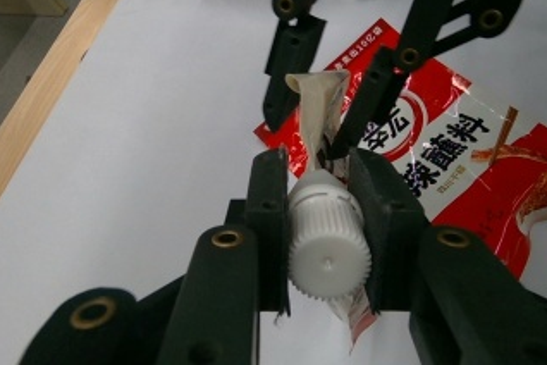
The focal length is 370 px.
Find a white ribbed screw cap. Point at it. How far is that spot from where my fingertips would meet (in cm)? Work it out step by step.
Where the fingertips would meet: pixel (311, 183), depth ≈ 11.4 cm
White ribbed screw cap: pixel (327, 250), depth ≈ 8.2 cm
Forward = object depth - fingertip depth = 8.2 - 11.4 = -3.2 cm
Right of the fingertips ≈ 0.1 cm
Down from the fingertips ≈ 1.3 cm
Straight-line distance = √(forward² + right² + down²) = √((-3.2)² + 0.1² + 1.3²) = 3.5 cm
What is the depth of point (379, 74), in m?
0.121
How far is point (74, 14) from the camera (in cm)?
50.8
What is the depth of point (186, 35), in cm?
41.2
